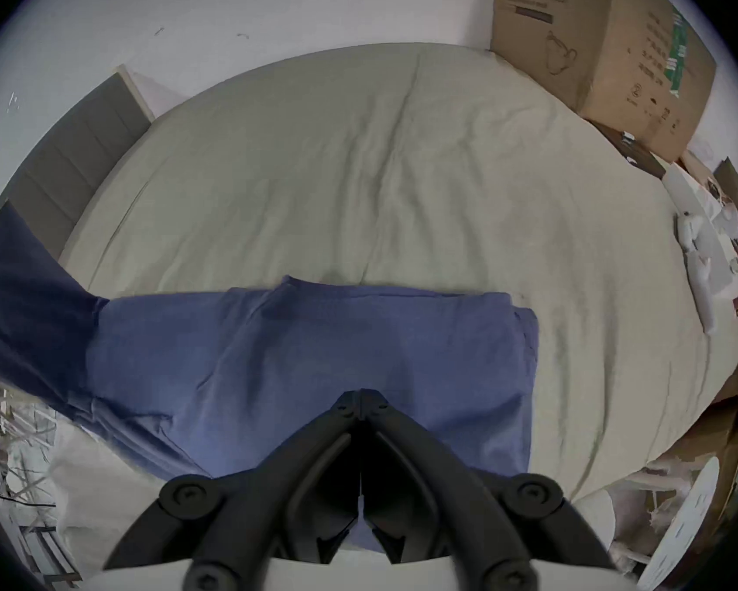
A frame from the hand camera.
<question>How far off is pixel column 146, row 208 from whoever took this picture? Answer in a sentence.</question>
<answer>Relative to the camera, pixel column 146, row 208 sits at a depth of 28.6cm.</answer>
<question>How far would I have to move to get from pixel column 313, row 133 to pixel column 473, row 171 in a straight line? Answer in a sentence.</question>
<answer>The estimated distance from pixel column 473, row 171 to pixel column 313, row 133 is 21.7cm.</answer>
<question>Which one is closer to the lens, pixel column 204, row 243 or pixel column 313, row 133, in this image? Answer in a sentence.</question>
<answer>Between pixel column 204, row 243 and pixel column 313, row 133, the lens is nearest to pixel column 204, row 243.</answer>
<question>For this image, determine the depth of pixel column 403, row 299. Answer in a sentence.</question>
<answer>The range from the camera to pixel column 403, row 299 is 16.6cm.</answer>
